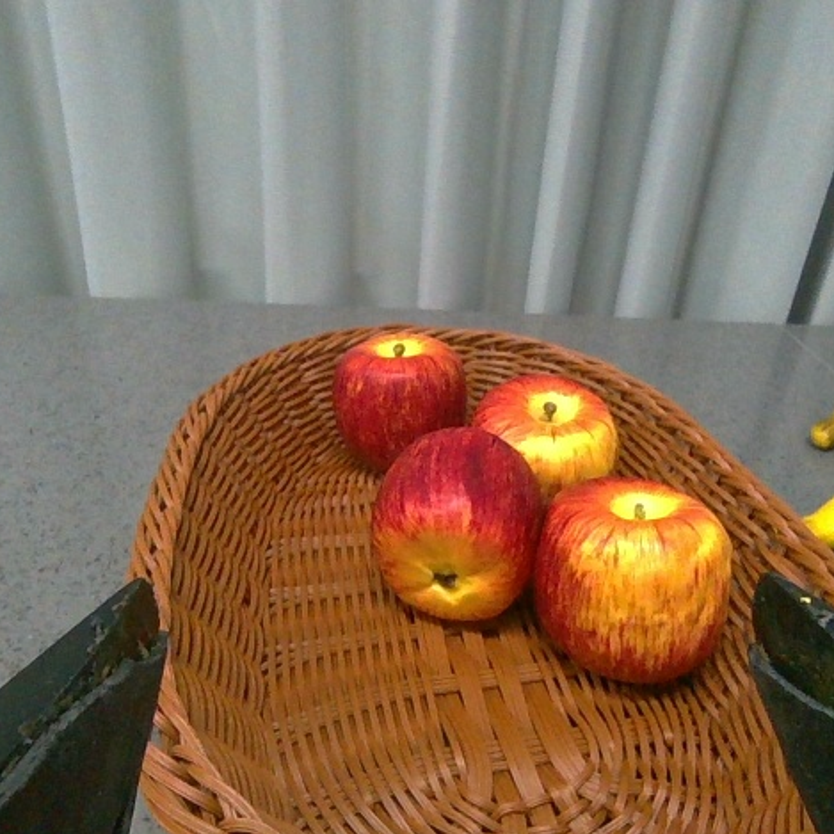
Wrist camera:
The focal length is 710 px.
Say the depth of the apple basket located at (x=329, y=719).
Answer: roughly 24.4 cm
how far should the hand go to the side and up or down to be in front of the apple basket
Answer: left by 2.6 cm, down by 13.7 cm
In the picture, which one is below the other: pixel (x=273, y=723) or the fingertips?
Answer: pixel (x=273, y=723)
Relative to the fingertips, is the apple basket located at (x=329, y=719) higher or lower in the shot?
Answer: lower
